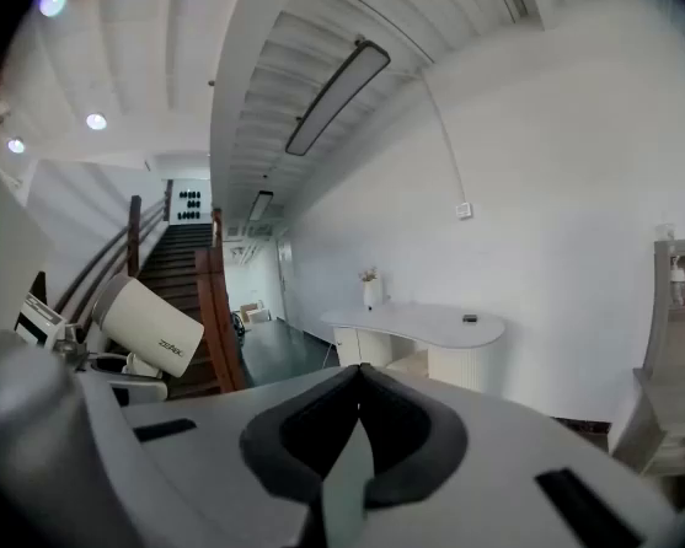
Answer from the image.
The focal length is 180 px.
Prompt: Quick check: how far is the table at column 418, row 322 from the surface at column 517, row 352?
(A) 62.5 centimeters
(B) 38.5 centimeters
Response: A

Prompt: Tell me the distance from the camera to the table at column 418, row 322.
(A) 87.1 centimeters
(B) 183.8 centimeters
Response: A

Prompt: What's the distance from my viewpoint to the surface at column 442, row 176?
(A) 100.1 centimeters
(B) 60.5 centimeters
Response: A

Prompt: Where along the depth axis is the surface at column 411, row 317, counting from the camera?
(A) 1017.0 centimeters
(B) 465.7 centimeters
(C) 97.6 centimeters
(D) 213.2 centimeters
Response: C

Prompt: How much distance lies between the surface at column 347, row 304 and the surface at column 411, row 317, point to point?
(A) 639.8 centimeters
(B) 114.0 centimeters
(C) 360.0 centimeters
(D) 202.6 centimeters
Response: B

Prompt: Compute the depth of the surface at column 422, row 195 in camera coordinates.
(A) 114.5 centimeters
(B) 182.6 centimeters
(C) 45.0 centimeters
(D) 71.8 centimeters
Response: A

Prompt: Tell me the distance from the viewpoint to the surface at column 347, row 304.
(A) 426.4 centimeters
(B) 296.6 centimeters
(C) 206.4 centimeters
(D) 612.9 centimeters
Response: C

